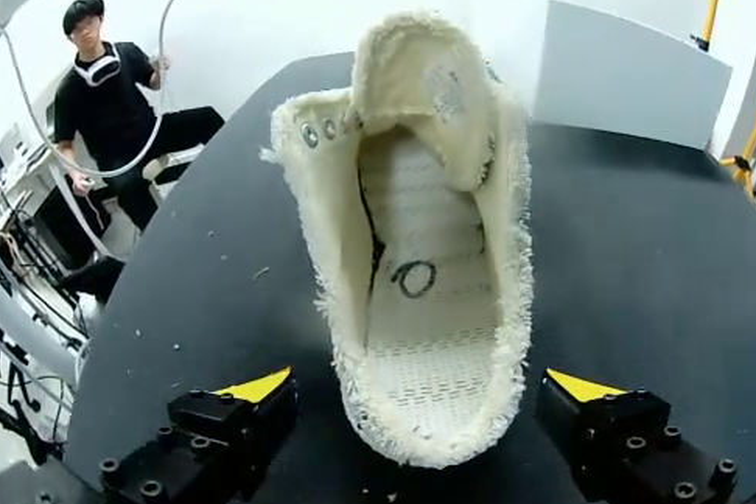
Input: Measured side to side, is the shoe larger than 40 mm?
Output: yes
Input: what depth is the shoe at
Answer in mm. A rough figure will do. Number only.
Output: 184
